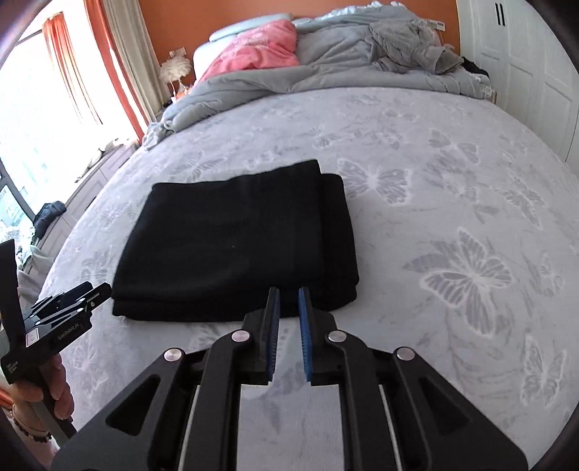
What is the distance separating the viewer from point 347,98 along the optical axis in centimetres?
62.3

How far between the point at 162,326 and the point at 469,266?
0.372m

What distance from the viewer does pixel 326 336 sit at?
3.10 inches

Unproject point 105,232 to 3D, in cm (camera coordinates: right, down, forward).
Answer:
(-42.5, -0.6, 38.8)

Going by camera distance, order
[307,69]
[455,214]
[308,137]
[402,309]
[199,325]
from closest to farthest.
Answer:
[402,309] → [199,325] → [455,214] → [308,137] → [307,69]

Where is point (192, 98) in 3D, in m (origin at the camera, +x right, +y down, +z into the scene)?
(-0.409, -0.583, 0.754)

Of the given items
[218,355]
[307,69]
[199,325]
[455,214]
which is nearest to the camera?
[218,355]

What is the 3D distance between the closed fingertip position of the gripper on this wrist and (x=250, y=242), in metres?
0.103

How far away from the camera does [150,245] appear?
25.0 cm

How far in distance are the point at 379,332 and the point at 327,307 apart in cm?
5.6

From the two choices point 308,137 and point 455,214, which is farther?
point 308,137

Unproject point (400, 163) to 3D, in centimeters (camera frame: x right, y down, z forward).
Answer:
(19.5, -12.3, 33.6)

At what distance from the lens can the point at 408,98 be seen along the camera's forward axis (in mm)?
582

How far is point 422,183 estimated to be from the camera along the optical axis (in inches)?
11.60

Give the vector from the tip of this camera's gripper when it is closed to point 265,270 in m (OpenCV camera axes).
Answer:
(-0.020, -0.006, 0.061)

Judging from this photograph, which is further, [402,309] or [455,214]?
[455,214]

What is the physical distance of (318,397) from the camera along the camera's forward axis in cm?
15.2

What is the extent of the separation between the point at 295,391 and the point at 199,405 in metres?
0.150

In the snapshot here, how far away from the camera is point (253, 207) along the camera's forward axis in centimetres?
24.9

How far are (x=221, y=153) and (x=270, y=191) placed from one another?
0.305 meters

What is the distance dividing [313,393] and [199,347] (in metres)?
0.126

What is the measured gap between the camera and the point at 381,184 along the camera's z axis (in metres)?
0.309

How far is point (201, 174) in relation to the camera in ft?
1.433

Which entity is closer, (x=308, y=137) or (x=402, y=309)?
(x=402, y=309)

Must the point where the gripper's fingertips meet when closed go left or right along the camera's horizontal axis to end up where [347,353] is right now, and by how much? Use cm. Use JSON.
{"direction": "right", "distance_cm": 2.0}

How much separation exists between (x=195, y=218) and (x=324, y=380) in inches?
9.86

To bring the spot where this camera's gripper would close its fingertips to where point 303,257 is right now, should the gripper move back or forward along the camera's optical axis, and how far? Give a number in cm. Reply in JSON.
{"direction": "forward", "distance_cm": 5.9}
